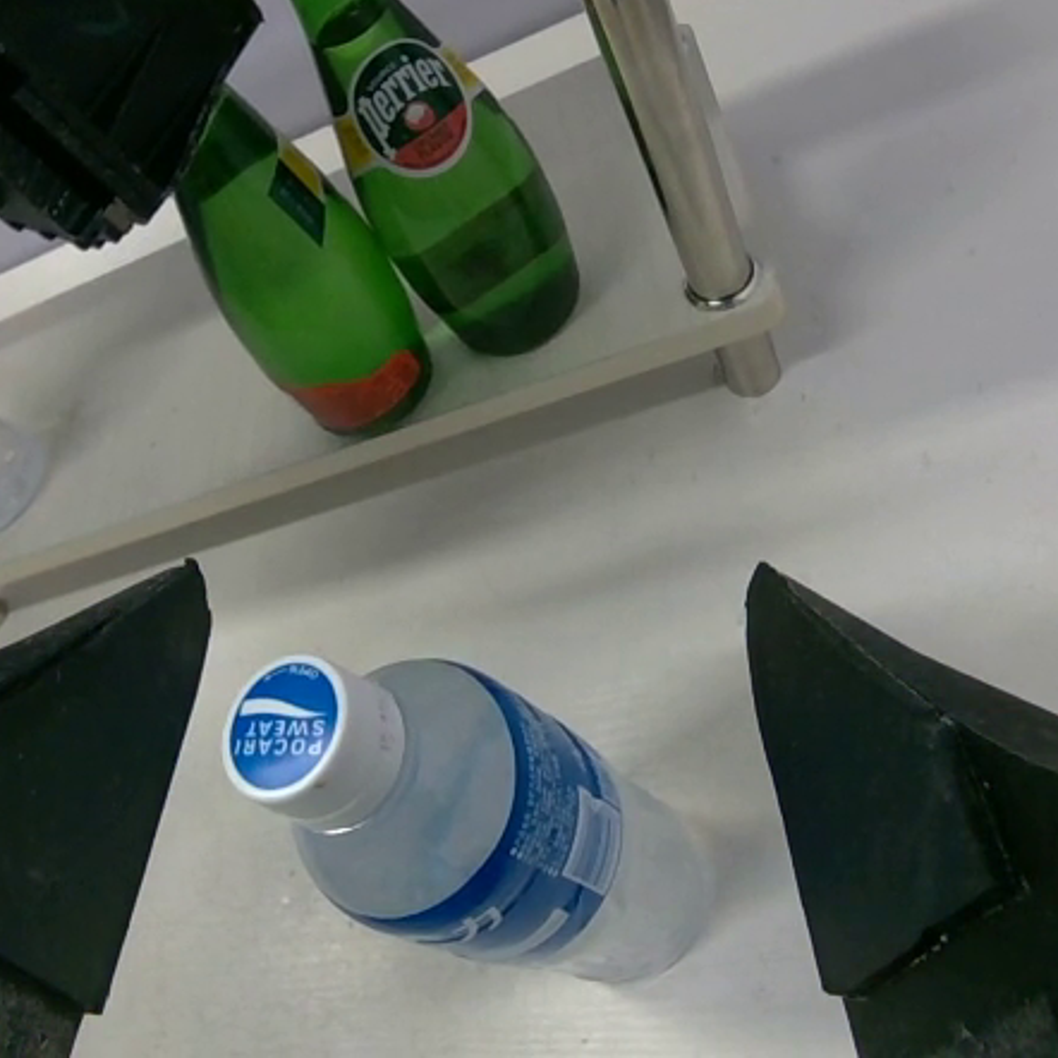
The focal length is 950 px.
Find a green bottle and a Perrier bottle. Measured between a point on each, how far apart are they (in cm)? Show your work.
Green bottle: pixel (312, 298), depth: about 34.7 cm
Perrier bottle: pixel (455, 197), depth: about 32.7 cm
Gap in the image plane: about 6.2 cm
Depth gap = 34.7 - 32.7 = 2.0 cm
Straight-line distance = sqrt(gap in the image plane^2 + depth gap^2) = sqrt(6.2^2 + 2.0^2) = 6.5 cm
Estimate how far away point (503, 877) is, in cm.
19.9
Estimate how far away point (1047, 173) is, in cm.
40.8
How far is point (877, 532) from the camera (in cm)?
36.0
